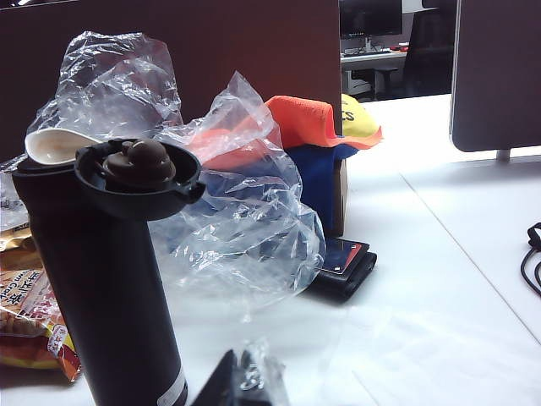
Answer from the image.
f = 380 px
the surface at (344,307)/the surface at (113,307) closer to camera = the surface at (113,307)
the surface at (77,233)/the surface at (197,113) closer to camera = the surface at (77,233)
the surface at (20,176)/the surface at (410,393) closer to camera = the surface at (20,176)
the thermos at (106,280)/the surface at (433,353) closer to camera = the thermos at (106,280)
